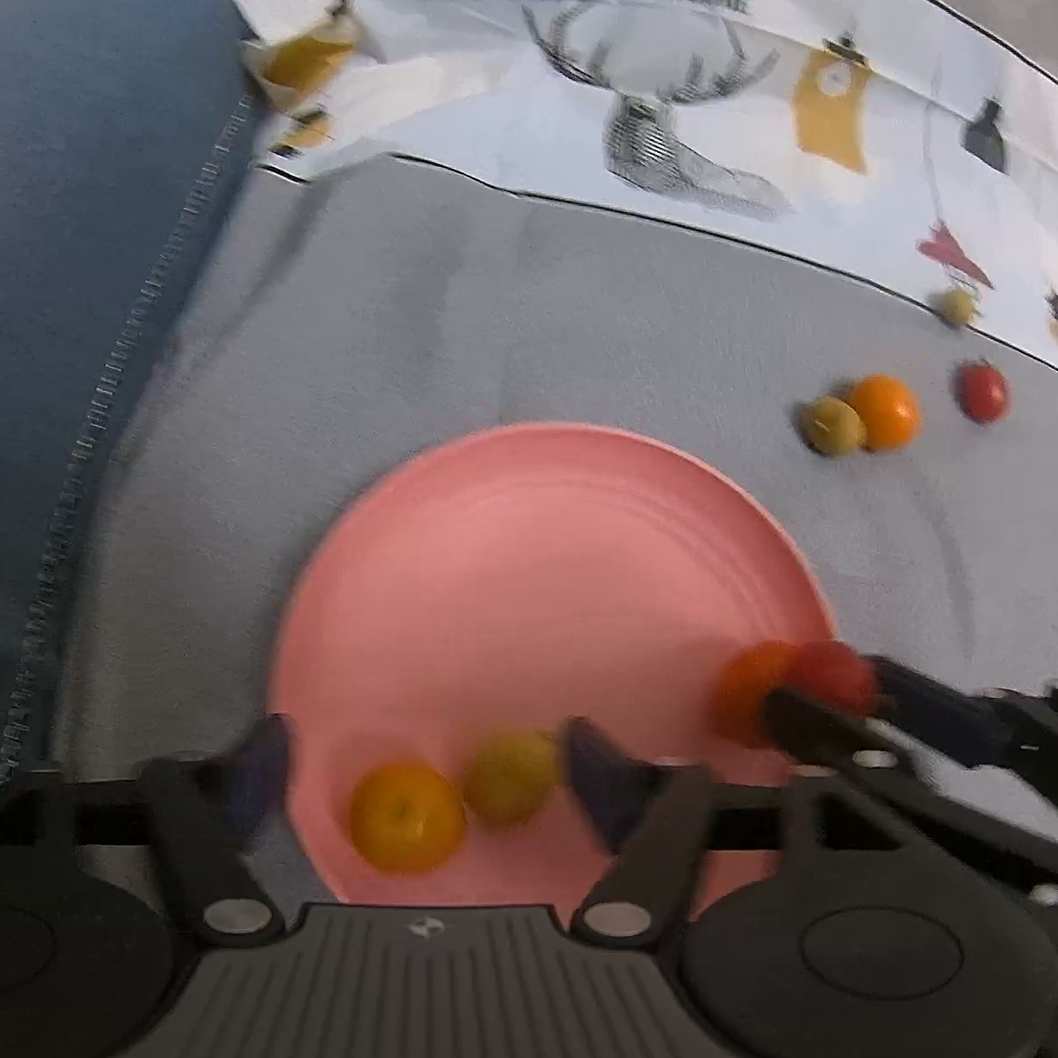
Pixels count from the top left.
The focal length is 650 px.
If the fingers spread to 6 cm, is the small orange fruit at 407,812 narrow enough for them? Answer yes or no. Yes
Which way along the image's horizontal axis does the small orange fruit at 407,812 need to go to meet the cherry tomato at 832,675? Reply with left or right. right
Imagine someone sliding the pink plate at 537,573 over to the cherry tomato at 832,675. Right or left, in the image? right
If the robot picked up the grey cloth at 388,309 and carried it over to the small orange fruit at 407,812, would it move up or down in the image? down
Direction check: does moving the cherry tomato at 832,675 to the grey cloth at 388,309 mean going left or right in the image? left
From the camera's point of view, does the cherry tomato at 832,675 need to move closer or farther to get to the grey cloth at 388,309? farther
To get to the grey cloth at 388,309, which way along the depth axis does the small orange fruit at 407,812 move, closer to the camera or farther from it? farther
Determine whether the small orange fruit at 407,812 is down or up from the pink plate at 537,573 in the image. down
